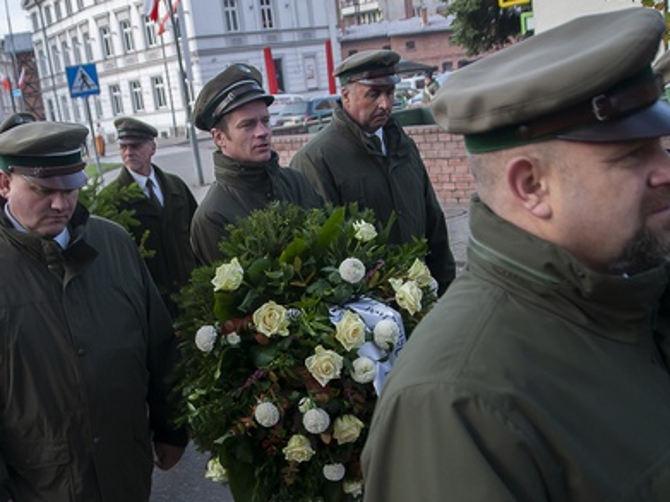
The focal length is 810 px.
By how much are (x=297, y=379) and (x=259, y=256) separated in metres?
0.54

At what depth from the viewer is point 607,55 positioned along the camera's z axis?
4.86 ft

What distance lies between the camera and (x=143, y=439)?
3150 mm

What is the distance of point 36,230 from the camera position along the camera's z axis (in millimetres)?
2988

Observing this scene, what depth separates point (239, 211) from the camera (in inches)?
159

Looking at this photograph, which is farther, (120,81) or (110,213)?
(120,81)

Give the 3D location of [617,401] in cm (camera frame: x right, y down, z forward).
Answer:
(49, 27, 146)

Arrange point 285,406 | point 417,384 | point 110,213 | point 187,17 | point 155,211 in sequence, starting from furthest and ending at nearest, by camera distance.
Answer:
point 187,17 → point 155,211 → point 110,213 → point 285,406 → point 417,384

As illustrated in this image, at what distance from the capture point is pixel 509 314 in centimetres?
148

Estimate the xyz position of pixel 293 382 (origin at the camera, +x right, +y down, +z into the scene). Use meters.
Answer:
(-0.15, 0.47, 2.87)

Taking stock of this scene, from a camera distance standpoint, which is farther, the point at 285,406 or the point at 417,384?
the point at 285,406

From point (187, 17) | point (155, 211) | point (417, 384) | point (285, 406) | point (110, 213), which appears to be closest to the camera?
point (417, 384)

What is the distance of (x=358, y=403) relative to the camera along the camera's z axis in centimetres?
284

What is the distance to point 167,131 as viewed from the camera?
170 ft

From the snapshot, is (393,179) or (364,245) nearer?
(364,245)

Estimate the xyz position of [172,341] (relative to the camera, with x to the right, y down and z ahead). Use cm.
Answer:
(-68, 38, 331)

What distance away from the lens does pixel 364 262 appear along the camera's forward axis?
3220 millimetres

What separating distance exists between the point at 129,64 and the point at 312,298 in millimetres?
59589

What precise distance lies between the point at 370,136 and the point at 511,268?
3.28m

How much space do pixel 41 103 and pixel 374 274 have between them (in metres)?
73.2

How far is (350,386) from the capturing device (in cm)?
285

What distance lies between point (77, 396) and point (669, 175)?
2.18m

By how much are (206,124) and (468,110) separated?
9.57 feet
